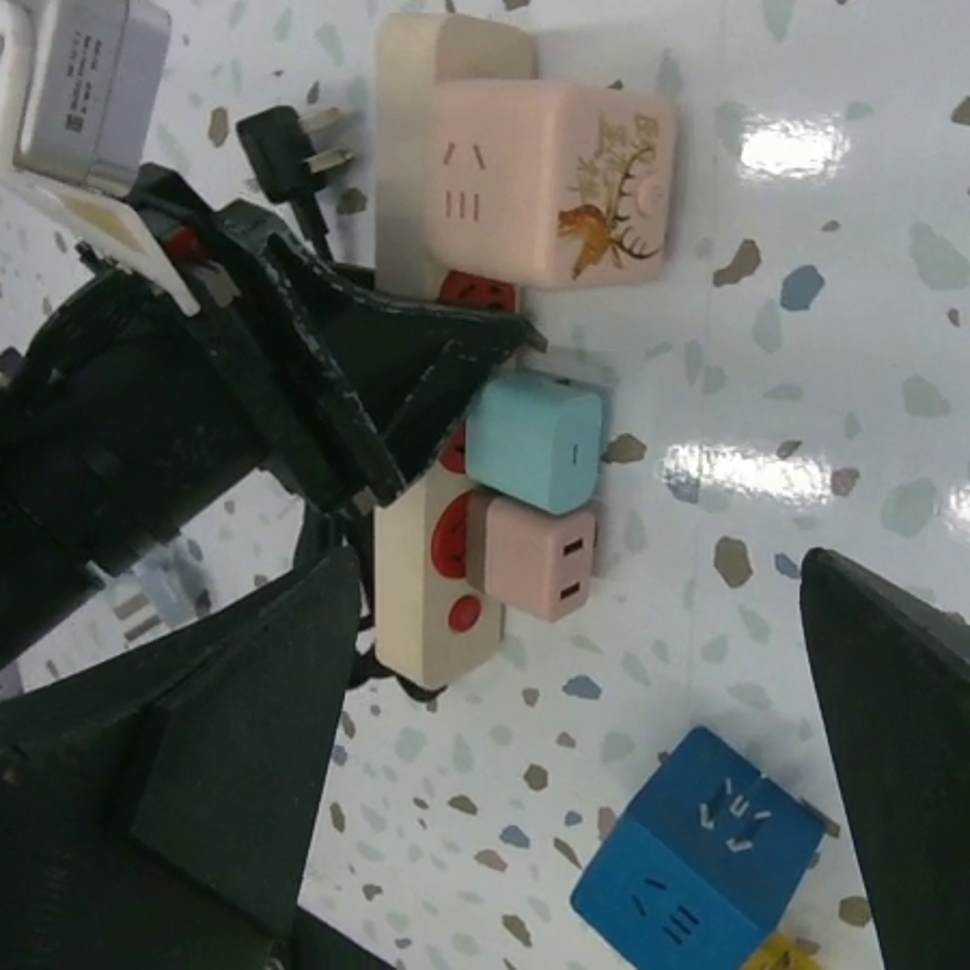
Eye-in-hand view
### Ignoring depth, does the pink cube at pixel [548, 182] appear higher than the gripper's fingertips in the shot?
Yes.

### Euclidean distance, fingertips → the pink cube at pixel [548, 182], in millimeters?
125 mm.

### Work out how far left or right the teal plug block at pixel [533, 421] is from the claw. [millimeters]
Left: 17 mm.

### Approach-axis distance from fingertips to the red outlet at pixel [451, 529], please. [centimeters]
10.7 cm.

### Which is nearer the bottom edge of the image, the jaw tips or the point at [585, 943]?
The point at [585, 943].

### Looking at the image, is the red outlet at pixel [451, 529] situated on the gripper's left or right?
Left.

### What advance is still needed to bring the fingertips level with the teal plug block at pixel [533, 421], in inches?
4.6 in.

